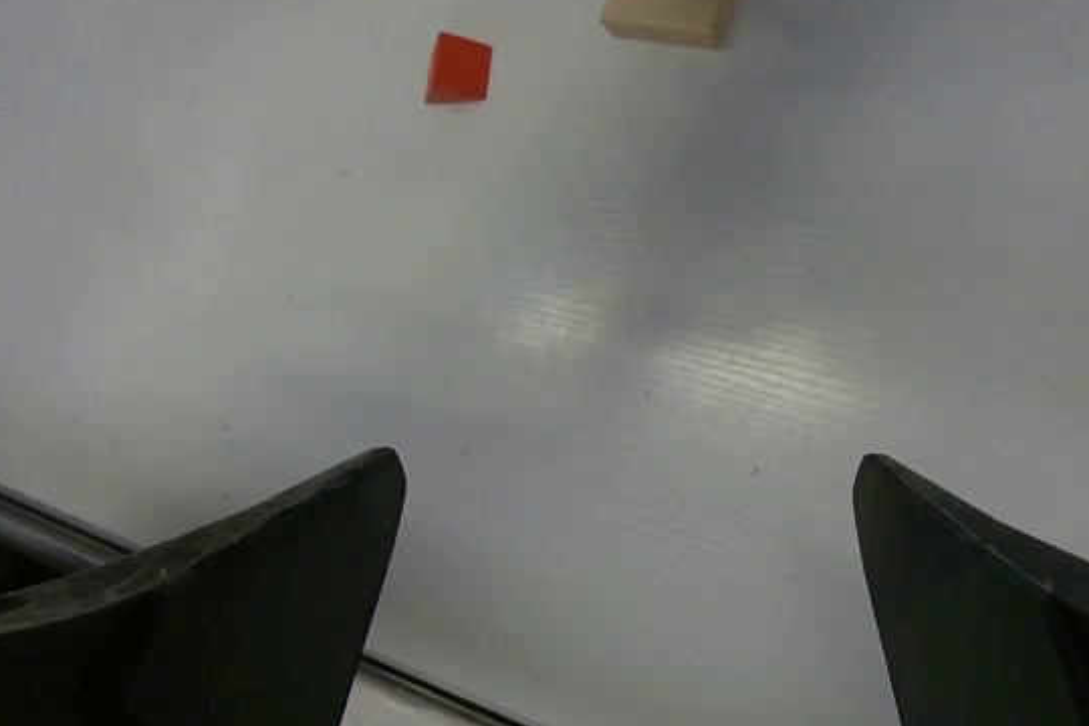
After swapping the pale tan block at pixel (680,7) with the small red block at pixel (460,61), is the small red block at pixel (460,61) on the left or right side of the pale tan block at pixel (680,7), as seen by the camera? Right.
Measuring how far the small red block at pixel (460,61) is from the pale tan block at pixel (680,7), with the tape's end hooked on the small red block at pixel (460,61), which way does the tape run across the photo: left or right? Right.
